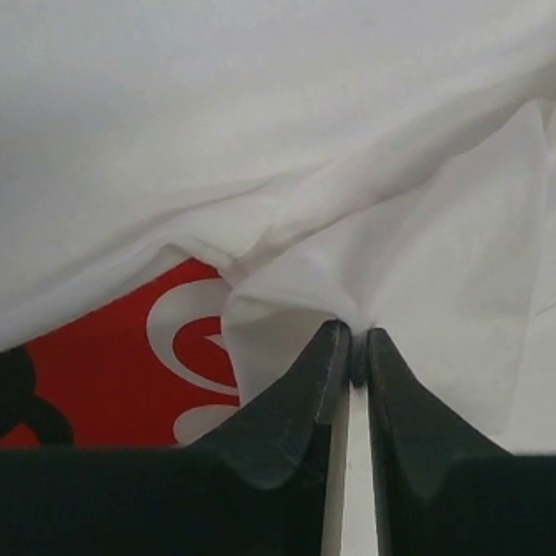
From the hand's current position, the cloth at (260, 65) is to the left.
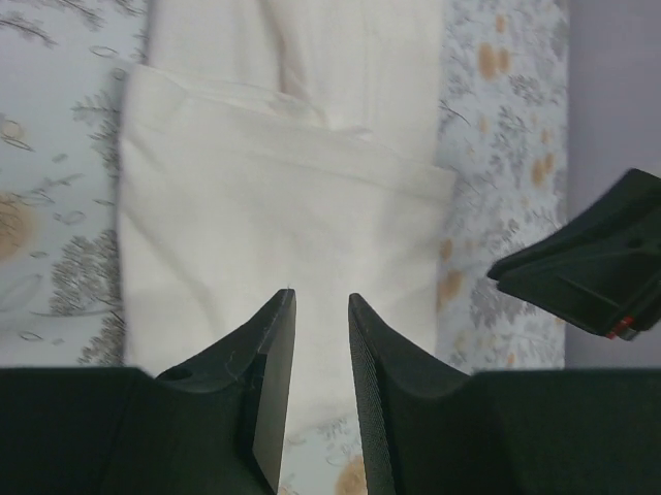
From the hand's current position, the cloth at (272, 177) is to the left.
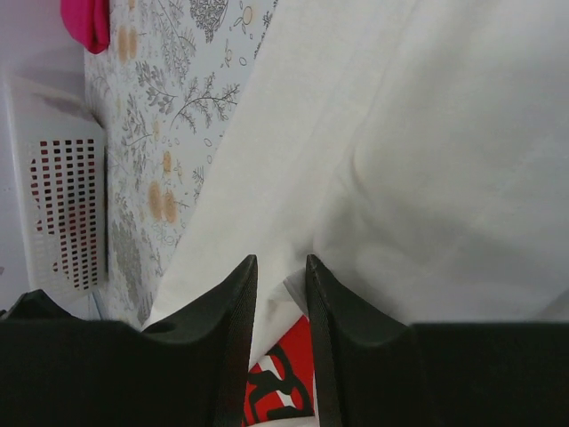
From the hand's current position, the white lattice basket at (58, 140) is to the left.
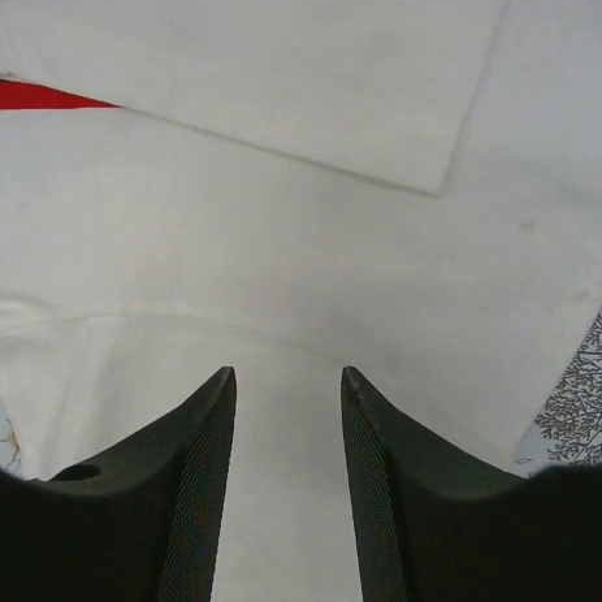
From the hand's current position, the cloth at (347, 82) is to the right.
